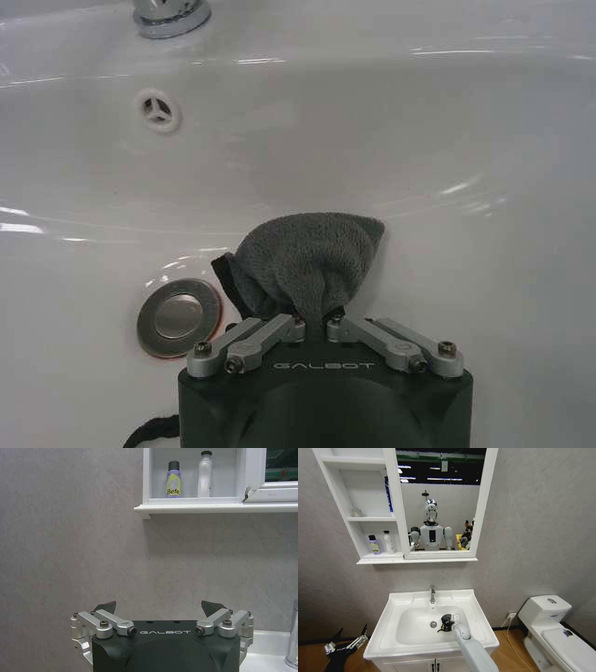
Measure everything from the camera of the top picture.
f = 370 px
<question>So is the round metal drain at (178, 316) further from the camera than 58 centimeters, would you say?
a. Yes b. No</question>
<answer>b</answer>
<question>Tell me the distance from the camera to the towel at (308, 260).
a. 17.2 centimeters b. 26.2 centimeters c. 39.7 centimeters</question>
<answer>a</answer>
<question>Tell me the distance from the camera to the point at (156, 355).
a. 12.7 centimeters b. 23.8 centimeters c. 44.7 centimeters</question>
<answer>b</answer>
